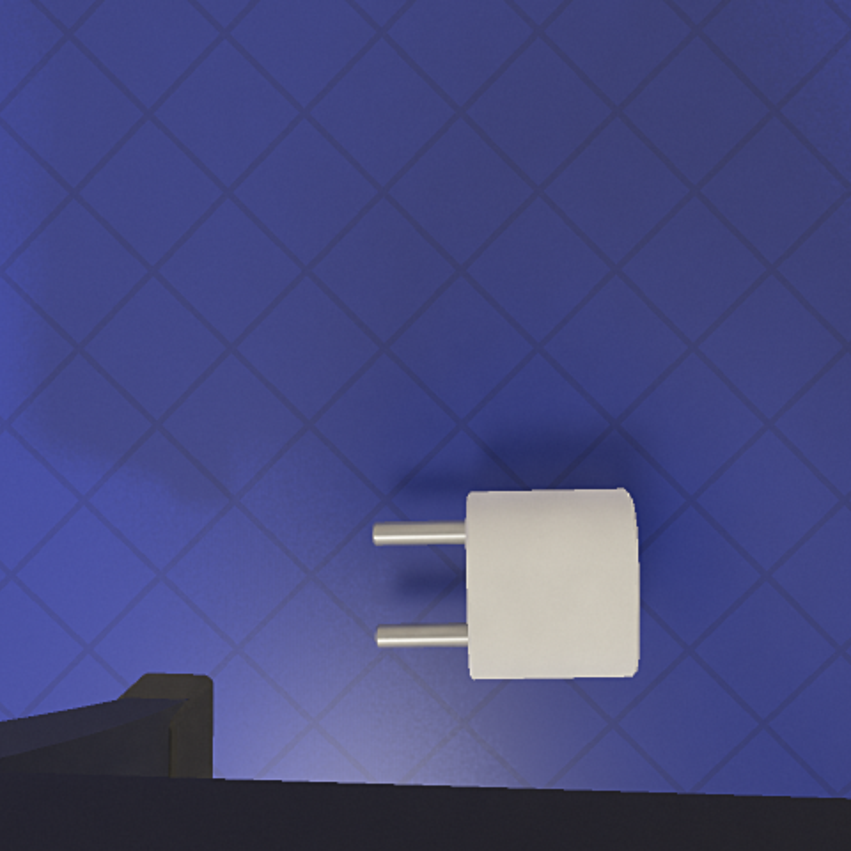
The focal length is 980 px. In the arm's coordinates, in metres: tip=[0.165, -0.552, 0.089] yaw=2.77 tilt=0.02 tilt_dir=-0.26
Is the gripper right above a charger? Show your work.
Charger: at (536, 584)
Where the gripper would land: (540, 648)
Error right in the image ≈ -0.001 m
Error up in the image ≈ 0.011 m
Image right, in the arm's axes = (cos(yaw), sin(yaw)) = (cos(2.77), sin(2.77)) = (-0.932, 0.363)
Image up, in the arm's axes = (-sin(yaw), cos(yaw)) = (-0.363, -0.932)
Move = error right * image right + error up * image up = -0.001 * (-0.932, 0.363) + 0.011 * (-0.363, -0.932) = (-0.003, -0.011) m
Goal = tip + move = (0.165, -0.552) + (-0.003, -0.011) = (0.162, -0.563) m
Distance to move = sqrt((-0.003)^2 + (-0.011)^2) = 0.011 m
Lined up (within 0.02 m)? 0.011 < 0.02, so yes
